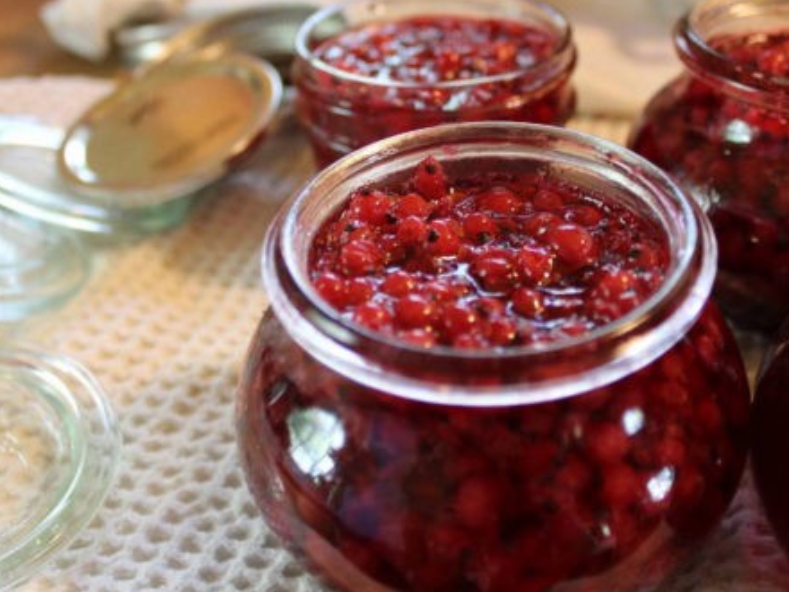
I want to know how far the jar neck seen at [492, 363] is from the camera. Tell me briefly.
Looks like 345mm.
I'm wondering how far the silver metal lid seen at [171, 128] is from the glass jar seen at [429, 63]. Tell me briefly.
Close to 95mm.
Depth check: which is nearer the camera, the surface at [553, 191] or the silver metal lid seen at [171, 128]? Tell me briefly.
Closer: the surface at [553, 191]
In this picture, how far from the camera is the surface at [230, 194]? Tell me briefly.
Around 531mm.
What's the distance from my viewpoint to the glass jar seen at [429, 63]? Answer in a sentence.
I'd estimate 488mm.
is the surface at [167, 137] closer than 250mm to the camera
no
